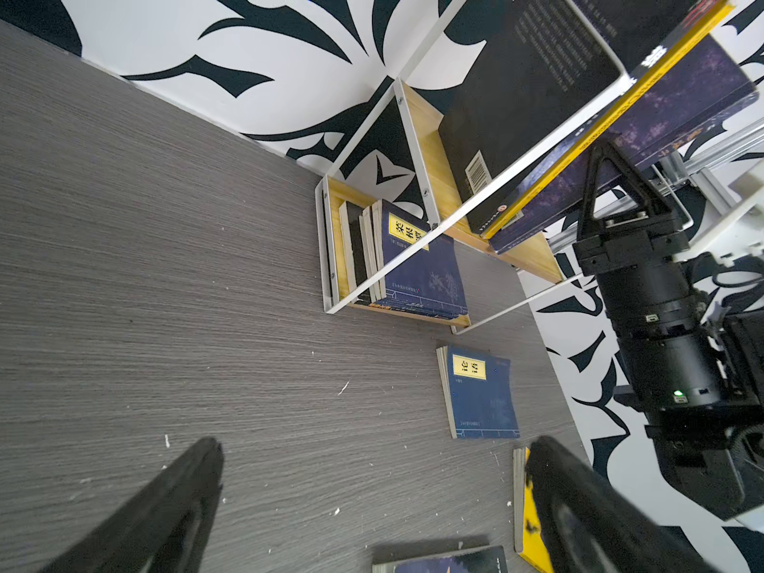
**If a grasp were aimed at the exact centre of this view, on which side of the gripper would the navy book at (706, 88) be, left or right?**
right

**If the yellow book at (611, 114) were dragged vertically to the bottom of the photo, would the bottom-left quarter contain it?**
no

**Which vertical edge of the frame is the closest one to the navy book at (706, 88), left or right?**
right

